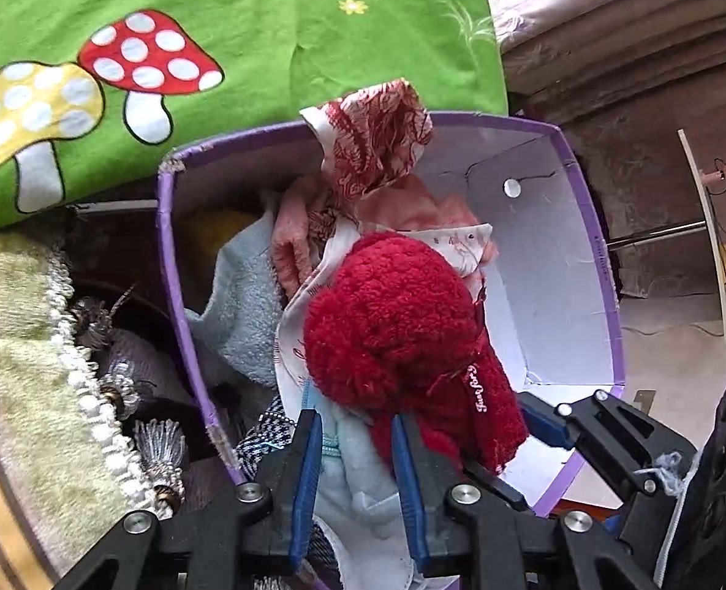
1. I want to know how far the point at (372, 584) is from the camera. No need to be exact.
0.13 m.
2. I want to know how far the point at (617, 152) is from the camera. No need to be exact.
1.30 m.
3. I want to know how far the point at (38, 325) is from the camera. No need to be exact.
0.08 m.
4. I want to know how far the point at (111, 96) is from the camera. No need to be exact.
0.10 m.
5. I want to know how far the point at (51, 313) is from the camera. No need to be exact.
0.09 m.
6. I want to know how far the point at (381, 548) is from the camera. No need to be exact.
0.14 m.
